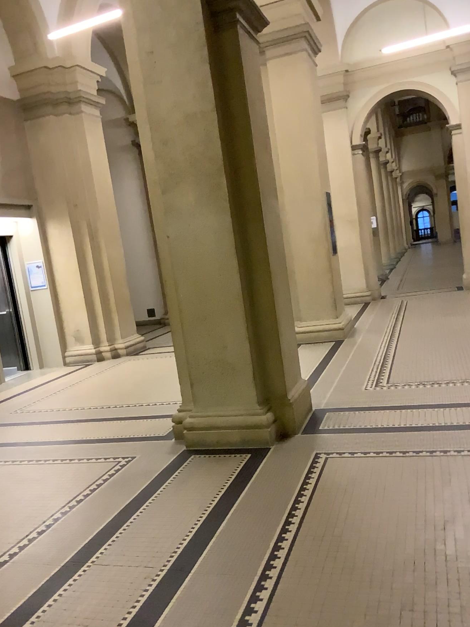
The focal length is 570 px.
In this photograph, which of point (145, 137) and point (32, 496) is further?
point (145, 137)

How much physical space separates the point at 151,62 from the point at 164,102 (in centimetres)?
30

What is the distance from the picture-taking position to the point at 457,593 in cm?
220

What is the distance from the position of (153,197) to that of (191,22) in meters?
1.24

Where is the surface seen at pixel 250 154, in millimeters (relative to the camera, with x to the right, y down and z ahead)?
(115, -1170, 4195)

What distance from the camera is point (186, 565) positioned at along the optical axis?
2.68 metres

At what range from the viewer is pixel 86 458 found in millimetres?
4415

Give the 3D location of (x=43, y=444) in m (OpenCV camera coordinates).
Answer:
(-1.66, 1.14, 4.94)

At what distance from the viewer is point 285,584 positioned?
2.41 m

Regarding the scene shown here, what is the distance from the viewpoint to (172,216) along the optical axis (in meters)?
4.25

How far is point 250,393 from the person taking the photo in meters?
4.26

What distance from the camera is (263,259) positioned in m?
4.31

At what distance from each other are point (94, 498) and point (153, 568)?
105 cm

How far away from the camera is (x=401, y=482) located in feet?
10.5

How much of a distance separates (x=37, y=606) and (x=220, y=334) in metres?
2.21

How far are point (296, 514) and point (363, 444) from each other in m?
1.03

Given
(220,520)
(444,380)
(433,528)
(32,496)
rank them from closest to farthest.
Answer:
(433,528), (220,520), (32,496), (444,380)

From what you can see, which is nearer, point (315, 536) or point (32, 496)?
point (315, 536)

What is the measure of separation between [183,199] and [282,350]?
4.46 ft

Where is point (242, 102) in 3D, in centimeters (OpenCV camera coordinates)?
(5, -153, 415)

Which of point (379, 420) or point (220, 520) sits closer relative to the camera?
point (220, 520)

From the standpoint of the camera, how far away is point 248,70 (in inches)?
167

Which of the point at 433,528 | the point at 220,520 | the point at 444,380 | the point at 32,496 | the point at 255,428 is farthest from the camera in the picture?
the point at 444,380
